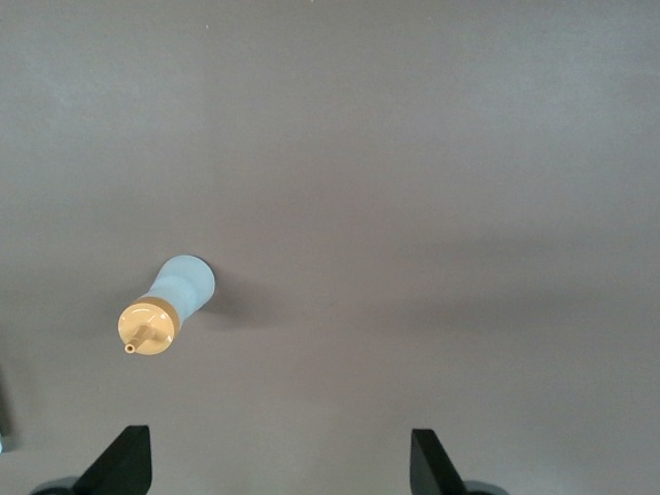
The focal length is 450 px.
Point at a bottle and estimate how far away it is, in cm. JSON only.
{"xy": [185, 285], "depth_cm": 48.6}
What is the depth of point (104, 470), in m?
0.120
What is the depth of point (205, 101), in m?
0.507
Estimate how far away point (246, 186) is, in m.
0.534
